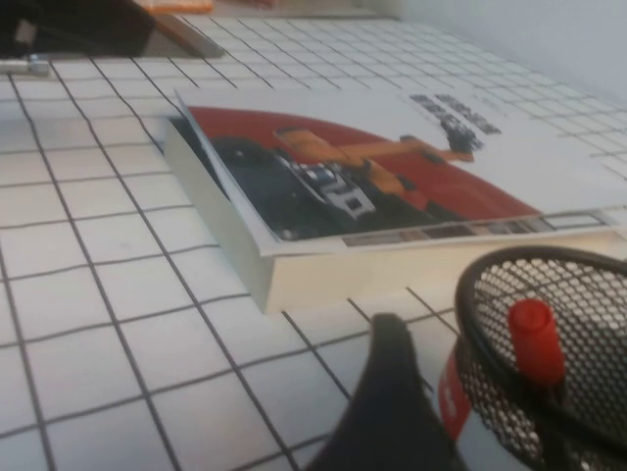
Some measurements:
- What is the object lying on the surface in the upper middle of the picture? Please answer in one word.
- Book
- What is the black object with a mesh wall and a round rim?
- A black mesh cup
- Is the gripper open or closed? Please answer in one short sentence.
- The state of the gripper cannot be determined clearly from this picture.
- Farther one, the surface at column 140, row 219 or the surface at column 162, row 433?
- the surface at column 140, row 219
